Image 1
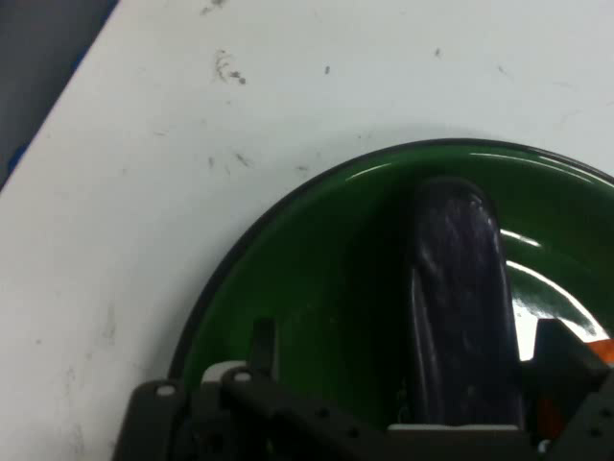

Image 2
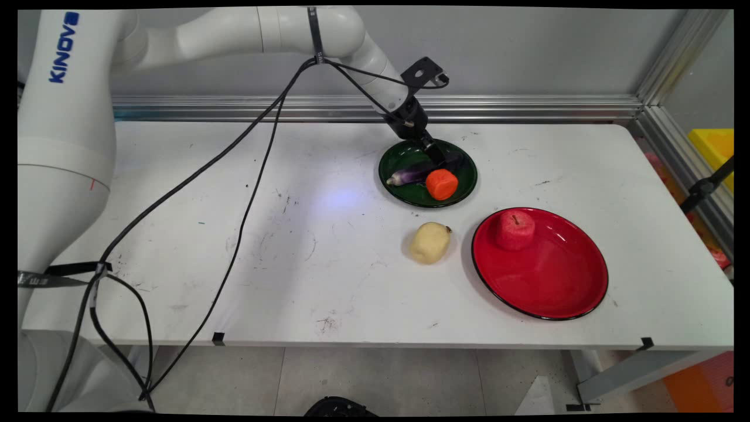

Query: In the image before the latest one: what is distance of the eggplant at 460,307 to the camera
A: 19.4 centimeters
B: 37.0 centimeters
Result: A: 19.4 centimeters
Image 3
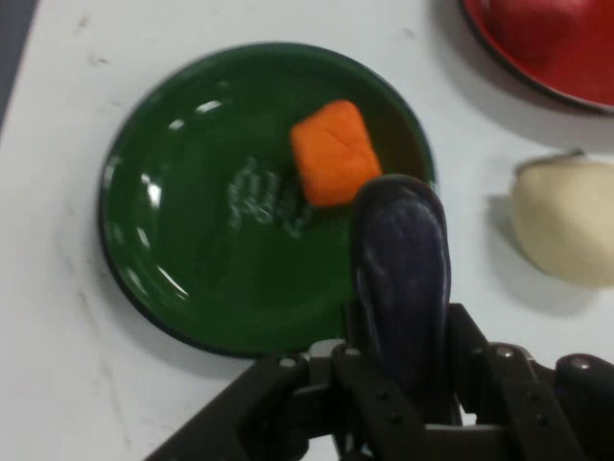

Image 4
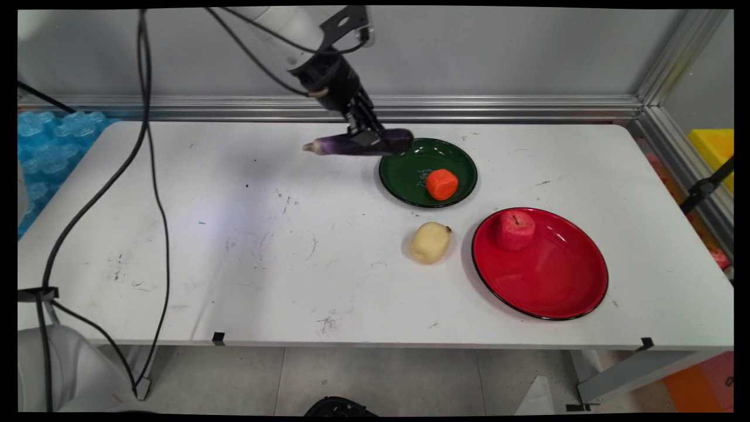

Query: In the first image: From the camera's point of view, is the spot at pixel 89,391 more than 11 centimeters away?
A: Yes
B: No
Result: A: Yes
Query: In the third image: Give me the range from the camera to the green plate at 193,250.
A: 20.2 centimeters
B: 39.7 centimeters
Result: B: 39.7 centimeters
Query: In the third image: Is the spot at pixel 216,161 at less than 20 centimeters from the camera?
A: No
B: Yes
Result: A: No
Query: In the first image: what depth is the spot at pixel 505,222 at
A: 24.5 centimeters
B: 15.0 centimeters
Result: A: 24.5 centimeters
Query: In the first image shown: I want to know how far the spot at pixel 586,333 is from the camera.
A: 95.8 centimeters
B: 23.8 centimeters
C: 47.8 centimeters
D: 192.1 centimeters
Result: B: 23.8 centimeters
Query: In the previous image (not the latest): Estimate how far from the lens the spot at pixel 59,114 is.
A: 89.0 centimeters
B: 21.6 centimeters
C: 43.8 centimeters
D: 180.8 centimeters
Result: C: 43.8 centimeters
